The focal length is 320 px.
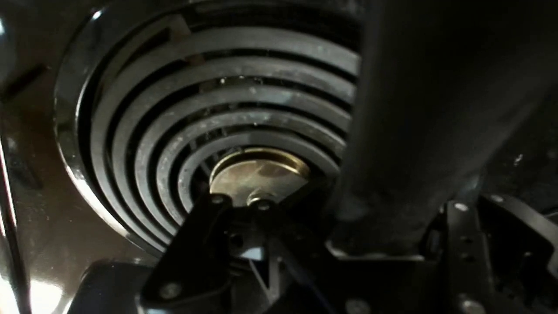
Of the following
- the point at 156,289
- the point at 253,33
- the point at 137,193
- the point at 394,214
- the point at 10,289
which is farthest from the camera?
the point at 10,289

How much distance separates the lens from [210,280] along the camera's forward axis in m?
0.086

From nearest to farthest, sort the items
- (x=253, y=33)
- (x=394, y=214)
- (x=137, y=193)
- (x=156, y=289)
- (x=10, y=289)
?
(x=156, y=289)
(x=394, y=214)
(x=253, y=33)
(x=137, y=193)
(x=10, y=289)

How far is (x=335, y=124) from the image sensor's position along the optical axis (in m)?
0.148

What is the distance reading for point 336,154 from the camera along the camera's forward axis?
0.519 ft

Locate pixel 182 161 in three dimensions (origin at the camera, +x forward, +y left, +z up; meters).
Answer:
(0.173, 0.054, -0.002)

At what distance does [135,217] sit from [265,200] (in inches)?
4.76

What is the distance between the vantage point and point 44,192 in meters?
0.210

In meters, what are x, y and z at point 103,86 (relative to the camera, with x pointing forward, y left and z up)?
(0.150, 0.083, 0.034)

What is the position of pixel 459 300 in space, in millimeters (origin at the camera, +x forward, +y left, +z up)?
(71, -39, -31)

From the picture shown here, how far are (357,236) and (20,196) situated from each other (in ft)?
0.737

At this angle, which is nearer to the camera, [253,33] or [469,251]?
[469,251]

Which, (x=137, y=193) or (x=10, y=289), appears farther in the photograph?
(x=10, y=289)

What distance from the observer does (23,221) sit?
232 mm

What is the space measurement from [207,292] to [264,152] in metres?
0.090

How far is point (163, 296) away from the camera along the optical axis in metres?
0.080

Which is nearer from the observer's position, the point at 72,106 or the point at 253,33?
the point at 253,33

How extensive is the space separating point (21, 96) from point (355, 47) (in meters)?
0.164

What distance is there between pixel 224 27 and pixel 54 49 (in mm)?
81

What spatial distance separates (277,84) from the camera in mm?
141

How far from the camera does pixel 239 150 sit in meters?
0.166

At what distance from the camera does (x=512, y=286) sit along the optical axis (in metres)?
0.101
